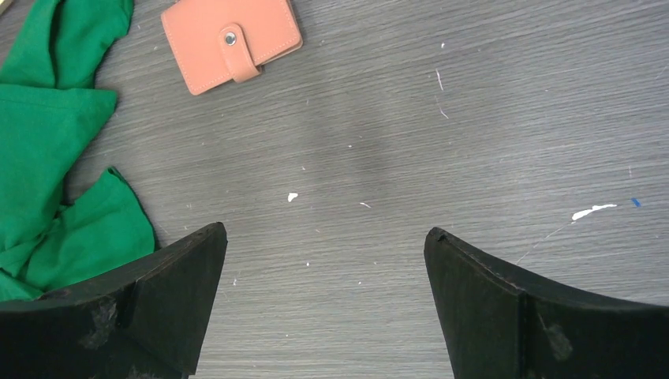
Is there more horizontal room between the card holder at x=229, y=35 and the left edge of the photo than between it and the right edge? no
Would pulling the card holder at x=229, y=35 to the left bring it closer to the centre of the photo? no
